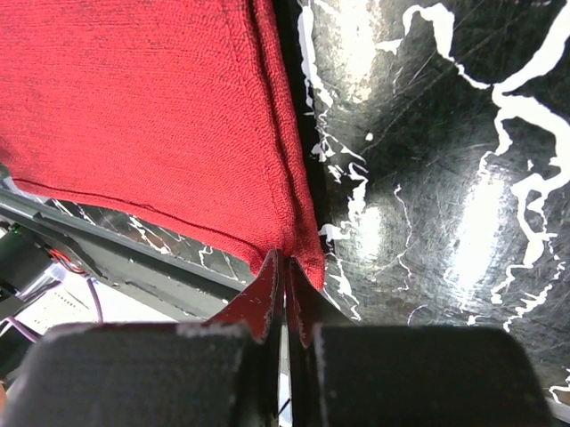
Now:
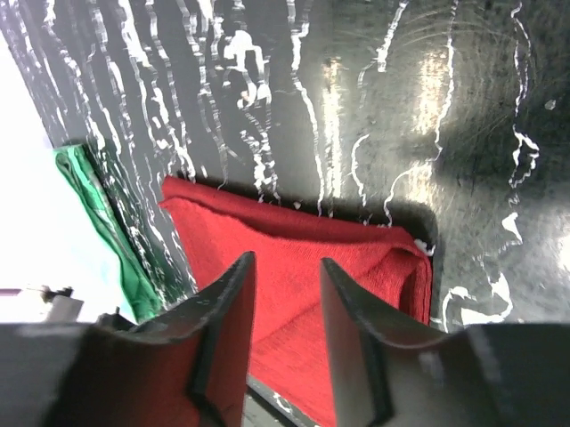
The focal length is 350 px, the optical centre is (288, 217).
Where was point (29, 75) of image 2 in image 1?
out of view
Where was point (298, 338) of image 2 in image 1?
[47, 39]
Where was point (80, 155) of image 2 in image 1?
out of view
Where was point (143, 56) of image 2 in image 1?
out of view
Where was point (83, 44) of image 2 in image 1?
out of view
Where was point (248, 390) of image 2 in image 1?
[127, 252]
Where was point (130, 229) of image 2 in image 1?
out of view
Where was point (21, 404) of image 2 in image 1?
on the gripper
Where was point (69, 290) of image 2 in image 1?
out of view
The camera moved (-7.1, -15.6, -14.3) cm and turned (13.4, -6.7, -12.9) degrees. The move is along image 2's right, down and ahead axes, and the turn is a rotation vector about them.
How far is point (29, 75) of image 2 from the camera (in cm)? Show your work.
In image 1: out of view, so can't triangulate
Depth by eye ≈ 50.6 cm
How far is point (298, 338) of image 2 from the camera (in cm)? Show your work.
In image 1: (47, 39)
Lens distortion: small
Without the rotation = (47, 39) rotated by (-13.4, 6.7, 12.9) degrees = (151, 103)
Shift in y = 103 - 338 = -235 px
Pixels from centre = 103 - 217 = -114 px
Depth = (focal length × move down - pixels from centre × move ahead) / shift = (350 × (-15.6) - (-114) × (-14.3)) / (-235) = (-5460 - 1630.2) / (-235) = -7090.2 / (-235) = 30.2 cm
